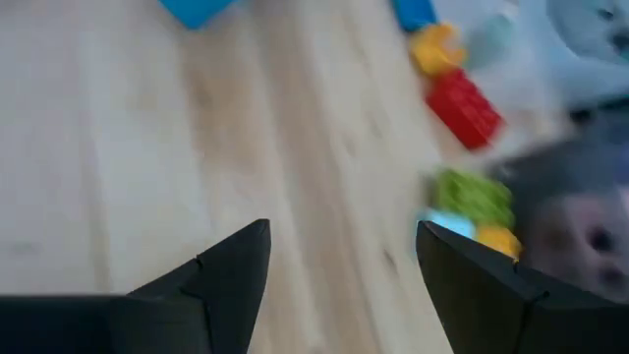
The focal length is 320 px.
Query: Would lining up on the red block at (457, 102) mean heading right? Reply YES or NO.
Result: YES
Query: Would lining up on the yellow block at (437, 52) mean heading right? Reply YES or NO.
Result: YES
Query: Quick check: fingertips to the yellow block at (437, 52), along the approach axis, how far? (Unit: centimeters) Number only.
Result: 16.5
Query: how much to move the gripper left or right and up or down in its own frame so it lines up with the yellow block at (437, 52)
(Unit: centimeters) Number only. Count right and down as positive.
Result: [8.3, -6.0]
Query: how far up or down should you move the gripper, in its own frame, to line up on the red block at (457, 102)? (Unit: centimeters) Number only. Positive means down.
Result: -2.4
